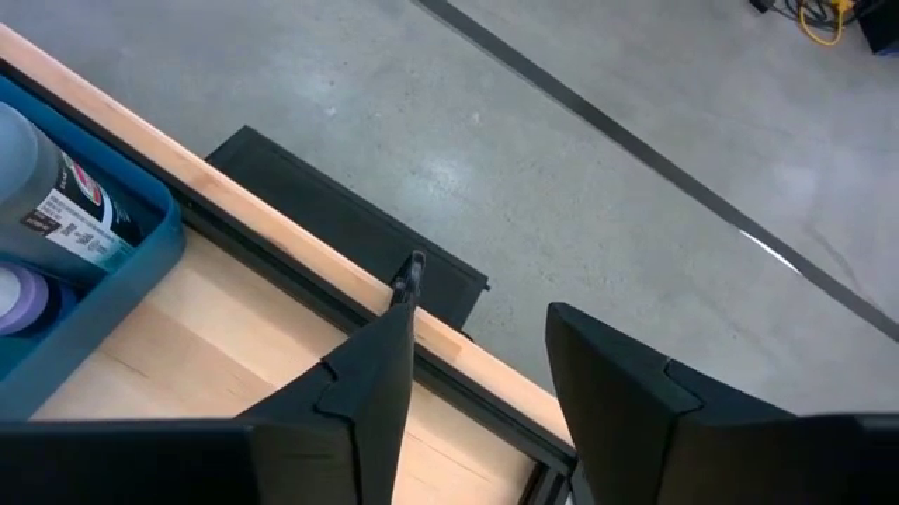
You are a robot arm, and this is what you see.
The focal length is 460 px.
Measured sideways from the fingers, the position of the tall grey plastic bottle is 17.7 cm left.
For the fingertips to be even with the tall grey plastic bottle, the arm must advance 9.4 cm.
